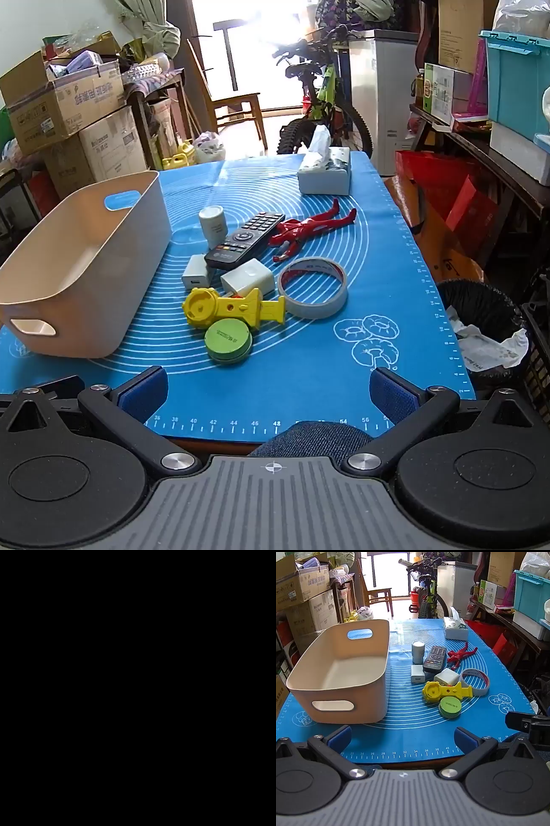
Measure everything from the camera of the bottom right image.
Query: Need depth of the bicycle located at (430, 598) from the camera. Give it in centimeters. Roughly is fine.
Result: 110 cm
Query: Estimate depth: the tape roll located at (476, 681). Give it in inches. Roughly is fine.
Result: 16 in
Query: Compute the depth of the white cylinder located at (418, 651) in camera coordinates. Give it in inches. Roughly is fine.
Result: 17 in
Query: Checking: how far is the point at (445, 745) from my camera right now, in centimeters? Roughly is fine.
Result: 28 cm
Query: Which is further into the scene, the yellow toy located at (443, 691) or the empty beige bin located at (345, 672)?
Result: the empty beige bin
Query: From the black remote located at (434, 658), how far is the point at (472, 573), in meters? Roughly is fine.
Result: 1.44 m
